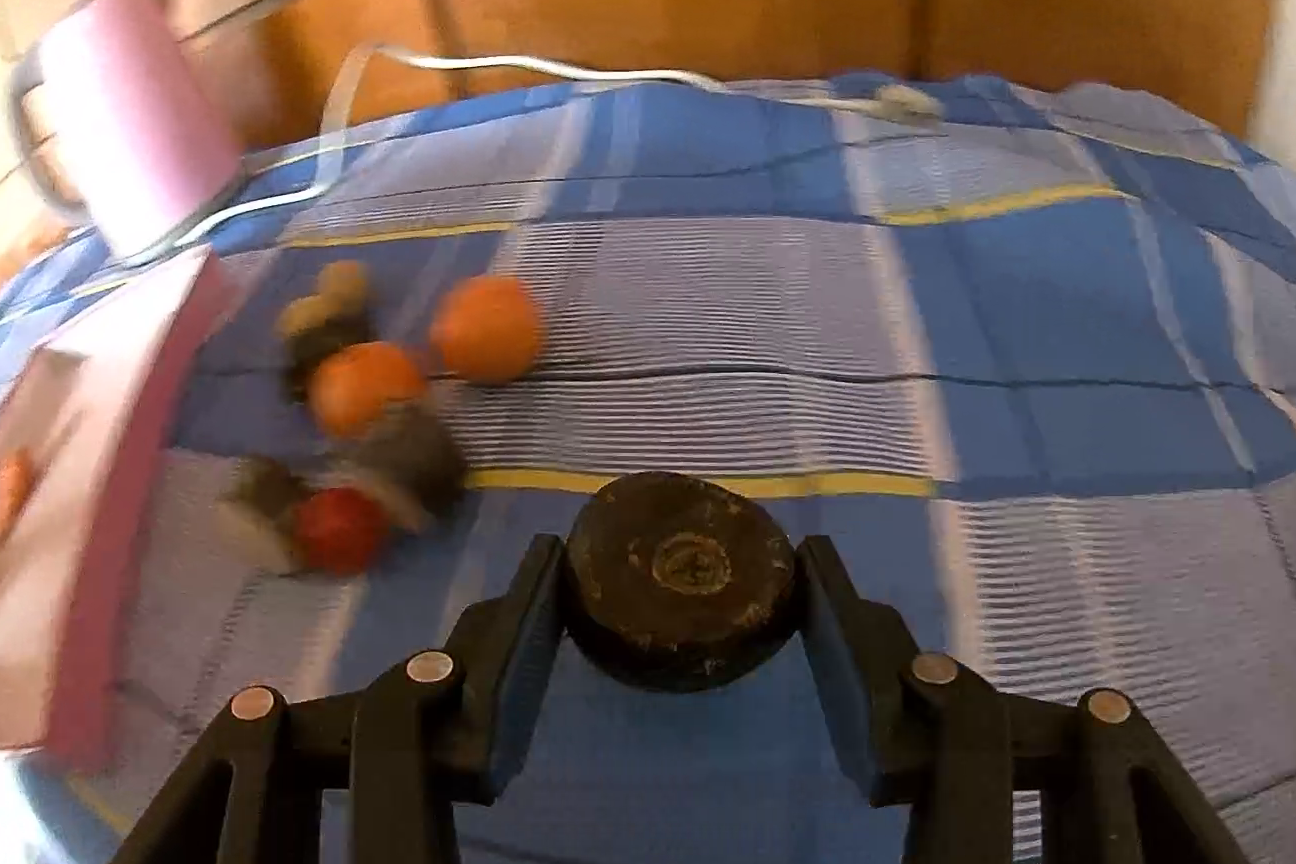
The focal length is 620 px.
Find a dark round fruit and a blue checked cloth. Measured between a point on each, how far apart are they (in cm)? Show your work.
Dark round fruit: pixel (679, 573), depth ≈ 10.4 cm
Blue checked cloth: pixel (1101, 397), depth ≈ 18.5 cm
Difference in the image plane ≈ 15.5 cm
Depth difference = 18.5 - 10.4 = 8.1 cm
Straight-line distance = sqrt(difference in the image plane^2 + depth difference^2) = sqrt(15.5^2 + 8.1^2) = 17.5 cm
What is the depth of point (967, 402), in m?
0.191
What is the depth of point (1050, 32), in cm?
37.6
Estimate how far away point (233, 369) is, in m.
0.241
